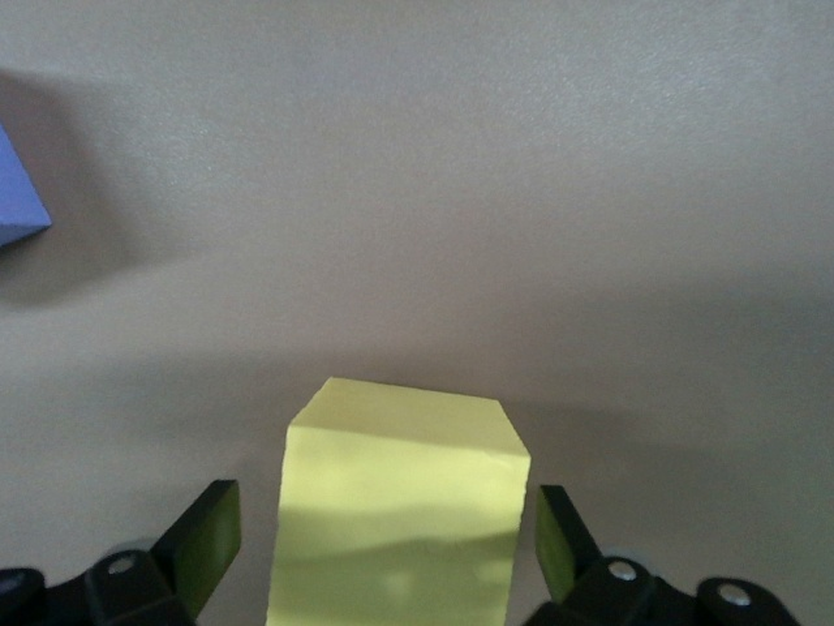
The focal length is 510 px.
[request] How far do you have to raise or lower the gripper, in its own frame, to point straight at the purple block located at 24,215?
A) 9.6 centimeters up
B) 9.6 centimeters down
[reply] A) 9.6 centimeters up
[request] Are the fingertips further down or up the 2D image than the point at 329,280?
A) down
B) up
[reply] A) down
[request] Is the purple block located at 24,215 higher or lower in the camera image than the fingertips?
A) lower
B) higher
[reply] B) higher
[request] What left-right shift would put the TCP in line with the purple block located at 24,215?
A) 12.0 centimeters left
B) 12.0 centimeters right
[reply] A) 12.0 centimeters left
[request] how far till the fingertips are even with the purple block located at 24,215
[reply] 0.8 centimeters
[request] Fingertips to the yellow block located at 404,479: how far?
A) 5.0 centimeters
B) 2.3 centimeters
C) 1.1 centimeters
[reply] A) 5.0 centimeters
